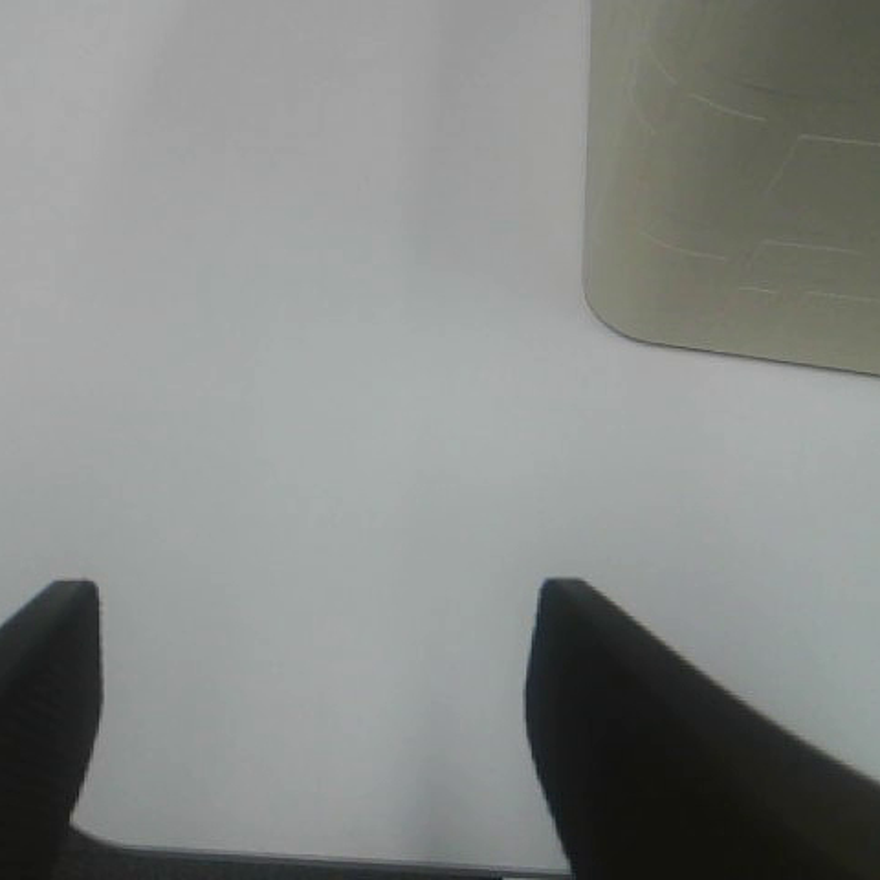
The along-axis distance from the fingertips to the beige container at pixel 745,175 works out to 22.8 cm.
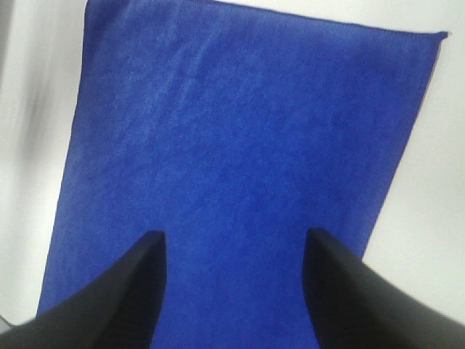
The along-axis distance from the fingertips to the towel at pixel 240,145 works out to 20.8 cm.
